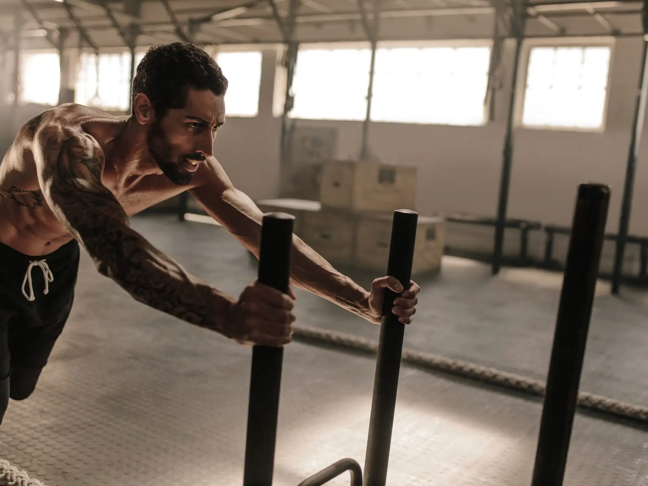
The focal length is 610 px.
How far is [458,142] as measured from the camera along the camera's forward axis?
25.0ft

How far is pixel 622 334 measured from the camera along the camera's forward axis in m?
3.98

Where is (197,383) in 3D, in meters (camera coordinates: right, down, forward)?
(-0.53, 0.59, 2.57)

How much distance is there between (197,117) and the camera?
1.20m

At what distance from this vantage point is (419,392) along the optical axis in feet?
8.73

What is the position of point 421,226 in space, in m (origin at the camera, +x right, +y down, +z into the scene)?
(0.89, -0.15, 5.56)

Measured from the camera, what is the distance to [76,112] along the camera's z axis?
1414mm

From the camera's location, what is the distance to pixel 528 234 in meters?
7.10

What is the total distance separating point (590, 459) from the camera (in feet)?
6.98

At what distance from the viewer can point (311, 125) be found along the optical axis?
8.81m

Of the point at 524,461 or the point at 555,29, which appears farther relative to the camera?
the point at 555,29

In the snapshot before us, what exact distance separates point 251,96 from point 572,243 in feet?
29.8

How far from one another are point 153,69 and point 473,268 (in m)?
5.60

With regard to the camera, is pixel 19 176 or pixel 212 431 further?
pixel 212 431

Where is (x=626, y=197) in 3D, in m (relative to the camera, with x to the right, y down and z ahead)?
(2.68, -0.41, 5.44)

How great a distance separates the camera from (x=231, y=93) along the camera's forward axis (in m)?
9.89

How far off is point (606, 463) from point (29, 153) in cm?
203

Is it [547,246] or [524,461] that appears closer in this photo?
[524,461]

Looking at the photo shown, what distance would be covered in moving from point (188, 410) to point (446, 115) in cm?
630

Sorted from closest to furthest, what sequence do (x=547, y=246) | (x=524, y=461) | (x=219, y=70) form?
(x=219, y=70) → (x=524, y=461) → (x=547, y=246)

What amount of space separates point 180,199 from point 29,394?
6.64 m

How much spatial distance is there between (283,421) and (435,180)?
5.95 m

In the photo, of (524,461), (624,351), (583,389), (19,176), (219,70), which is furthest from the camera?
(624,351)
